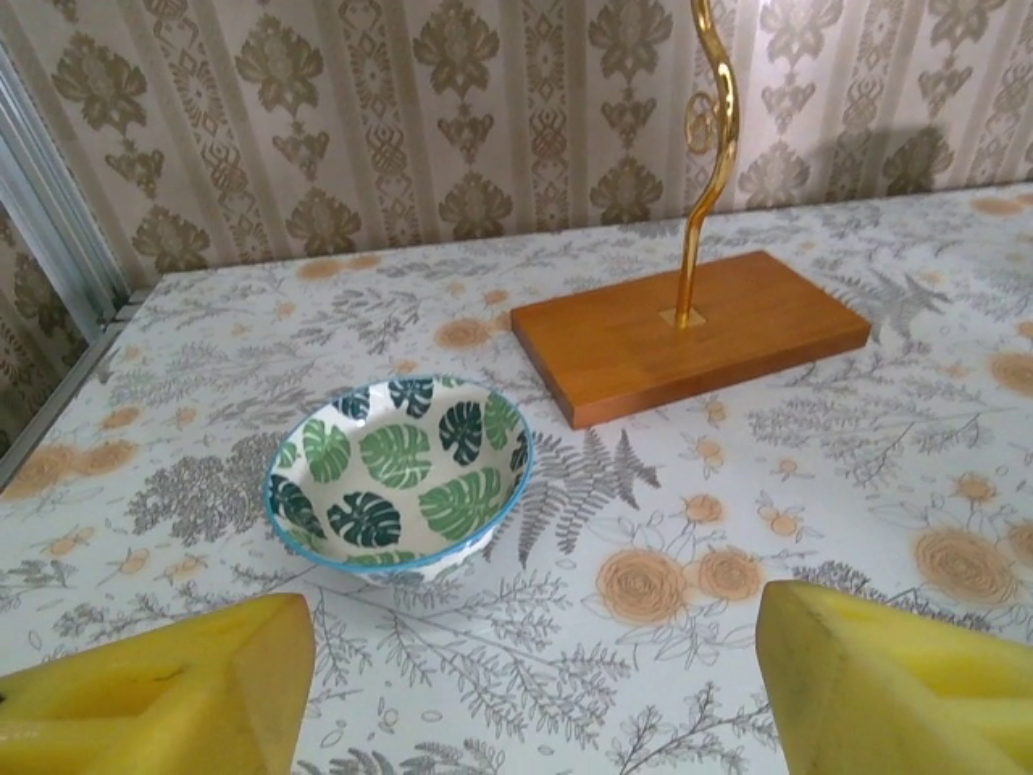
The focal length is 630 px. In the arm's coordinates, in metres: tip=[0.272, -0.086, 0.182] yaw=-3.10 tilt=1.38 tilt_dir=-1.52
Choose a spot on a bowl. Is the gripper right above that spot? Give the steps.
Bowl: at (399, 477)
Where the gripper would land: below the picture
Error right in the picture ≈ -0.079 m
Error up in the picture ≈ 0.188 m
Picture right, in the arm's axes = (cos(yaw), sin(yaw)) = (cos(-3.10), sin(-3.10)) = (-0.999, -0.042)
Picture up, in the arm's axes = (-sin(yaw), cos(yaw)) = (0.042, -0.999)
Move = error right · picture right + error up · picture up = -0.079 · (-0.999, -0.042) + 0.188 · (0.042, -0.999) = (0.087, -0.184) m
Goal = tip + move = (0.272, -0.086) + (0.087, -0.184) = (0.359, -0.270) m
Distance to move = √(0.087² + (-0.184)²) = 0.204 m
Lined up (within 0.02 m)? 0.204 ≥ 0.02, so no
